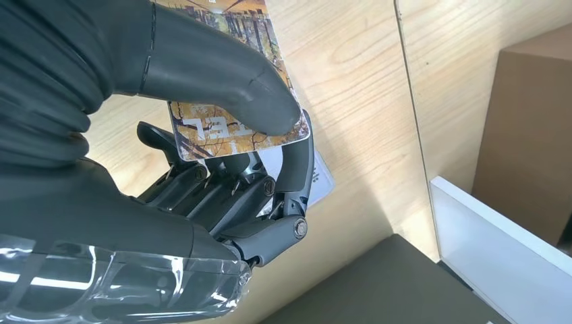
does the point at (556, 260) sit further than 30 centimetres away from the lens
No.

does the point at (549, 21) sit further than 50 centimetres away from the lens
No.

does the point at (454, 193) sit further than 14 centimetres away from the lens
Yes.

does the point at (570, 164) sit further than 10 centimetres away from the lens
Yes.

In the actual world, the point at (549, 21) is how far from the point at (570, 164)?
Roughly 0.114 metres.

